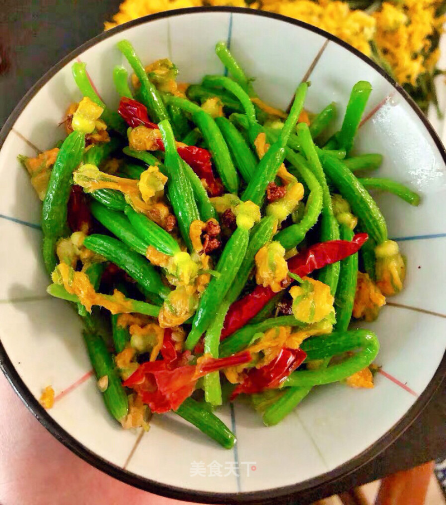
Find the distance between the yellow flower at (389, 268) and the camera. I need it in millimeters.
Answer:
around 274 mm
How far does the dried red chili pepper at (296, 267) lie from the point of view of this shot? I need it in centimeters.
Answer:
around 26.1 cm
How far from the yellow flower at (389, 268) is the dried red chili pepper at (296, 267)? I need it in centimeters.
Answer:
around 4.1 cm
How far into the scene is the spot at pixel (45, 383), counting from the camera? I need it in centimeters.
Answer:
around 24.5 cm
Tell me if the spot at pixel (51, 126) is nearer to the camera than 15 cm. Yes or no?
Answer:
no
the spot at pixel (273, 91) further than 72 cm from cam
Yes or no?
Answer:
no
